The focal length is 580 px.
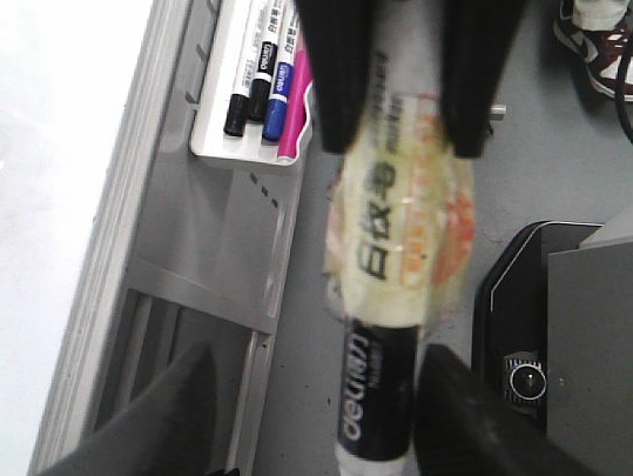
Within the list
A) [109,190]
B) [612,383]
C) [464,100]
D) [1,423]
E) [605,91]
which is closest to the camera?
[464,100]

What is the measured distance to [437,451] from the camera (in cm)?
10.3

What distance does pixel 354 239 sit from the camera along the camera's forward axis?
4.01 inches

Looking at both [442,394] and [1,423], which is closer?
[442,394]

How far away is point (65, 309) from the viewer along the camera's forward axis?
26.1cm

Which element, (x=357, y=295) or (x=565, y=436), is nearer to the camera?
(x=357, y=295)

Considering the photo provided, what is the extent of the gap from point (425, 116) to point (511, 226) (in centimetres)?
106.1

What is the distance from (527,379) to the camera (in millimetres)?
814

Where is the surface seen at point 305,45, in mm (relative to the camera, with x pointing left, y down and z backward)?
(2, -30, -89)

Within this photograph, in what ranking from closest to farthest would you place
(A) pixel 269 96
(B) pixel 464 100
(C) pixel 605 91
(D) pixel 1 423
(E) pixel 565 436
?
(B) pixel 464 100, (D) pixel 1 423, (A) pixel 269 96, (E) pixel 565 436, (C) pixel 605 91

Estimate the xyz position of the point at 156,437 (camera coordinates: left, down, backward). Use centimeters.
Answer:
(2.2, 2.7, -8.0)

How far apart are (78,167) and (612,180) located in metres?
1.056

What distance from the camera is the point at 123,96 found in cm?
28.3

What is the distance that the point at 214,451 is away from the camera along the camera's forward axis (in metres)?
0.571

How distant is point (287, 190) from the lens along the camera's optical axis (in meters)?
0.709

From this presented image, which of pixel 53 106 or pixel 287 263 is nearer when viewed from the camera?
pixel 53 106

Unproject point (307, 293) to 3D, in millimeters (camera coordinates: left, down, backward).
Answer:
(18, 104, -1096)

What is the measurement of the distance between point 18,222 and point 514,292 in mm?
797

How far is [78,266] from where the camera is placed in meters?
0.265

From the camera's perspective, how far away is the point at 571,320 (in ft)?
2.446

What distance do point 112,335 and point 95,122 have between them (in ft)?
0.331

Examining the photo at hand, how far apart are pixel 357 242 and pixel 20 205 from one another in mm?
202

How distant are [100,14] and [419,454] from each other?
254 millimetres
